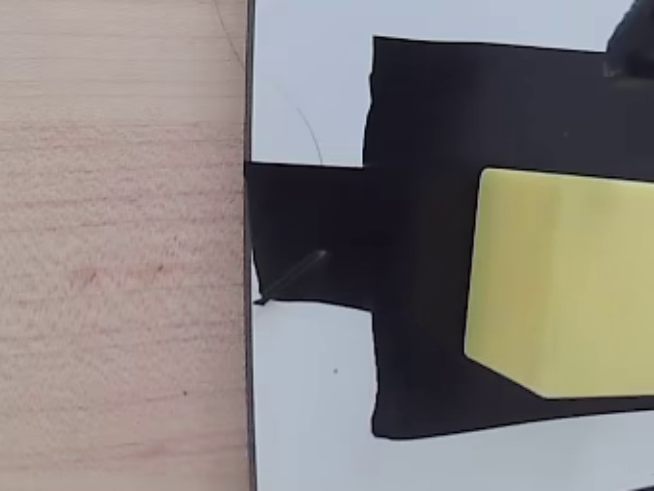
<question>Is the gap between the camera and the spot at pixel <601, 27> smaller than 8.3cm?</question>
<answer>No</answer>
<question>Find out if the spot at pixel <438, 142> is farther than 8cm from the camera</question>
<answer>Yes</answer>
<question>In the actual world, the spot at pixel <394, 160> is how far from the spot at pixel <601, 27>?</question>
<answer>Straight line: 7.2cm.</answer>
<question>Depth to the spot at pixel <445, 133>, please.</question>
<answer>Roughly 18.6cm from the viewpoint.</answer>
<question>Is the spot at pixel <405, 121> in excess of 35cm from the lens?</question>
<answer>No</answer>
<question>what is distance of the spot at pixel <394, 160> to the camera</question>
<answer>It's 18.5cm away.</answer>
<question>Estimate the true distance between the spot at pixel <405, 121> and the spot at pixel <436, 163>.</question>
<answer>I'd say 1.5cm.</answer>
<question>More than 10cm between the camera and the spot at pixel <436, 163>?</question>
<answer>Yes</answer>
